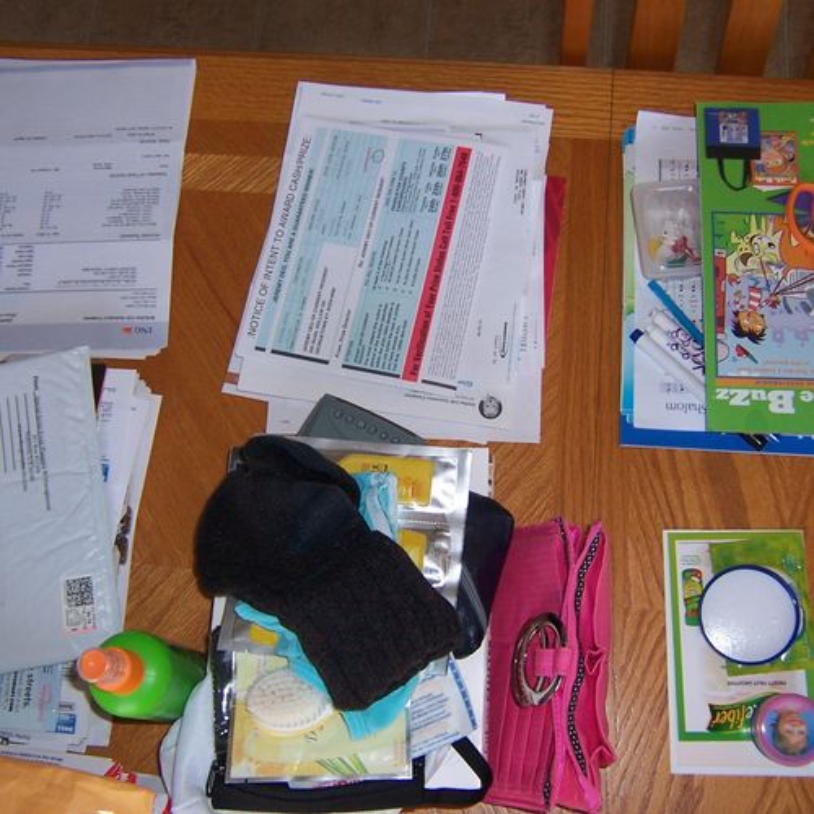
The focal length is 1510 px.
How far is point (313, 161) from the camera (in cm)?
137.2
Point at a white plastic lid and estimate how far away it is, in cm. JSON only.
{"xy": [749, 614], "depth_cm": 123.4}
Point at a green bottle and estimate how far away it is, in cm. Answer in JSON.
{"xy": [140, 676], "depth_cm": 112.7}
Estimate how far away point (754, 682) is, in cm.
122.7
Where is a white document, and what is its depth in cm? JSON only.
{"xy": [404, 261], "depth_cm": 133.4}
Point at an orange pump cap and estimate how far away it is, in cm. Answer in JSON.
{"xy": [111, 669], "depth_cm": 108.6}
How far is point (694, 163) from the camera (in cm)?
134.5
